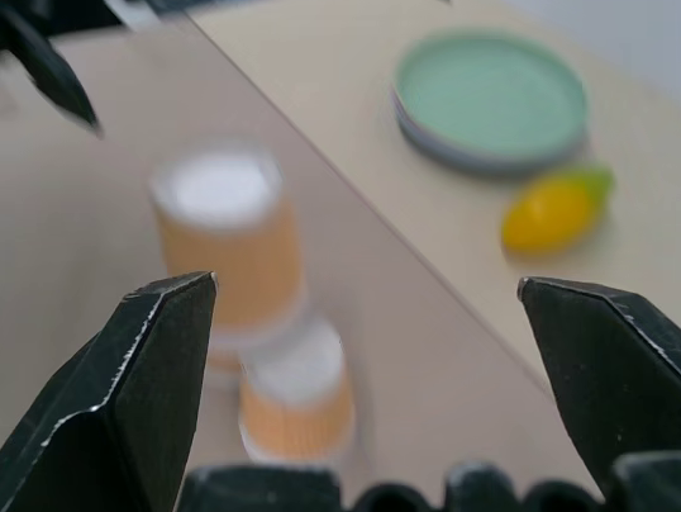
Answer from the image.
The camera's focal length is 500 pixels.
Looking through the camera, the spot at x=420, y=176 is about 474 millimetres away.
The estimated depth of the spot at x=137, y=486 from the camera is 62 millimetres.
From where the picture was taken, the spot at x=529, y=494 is about 50 millimetres away.
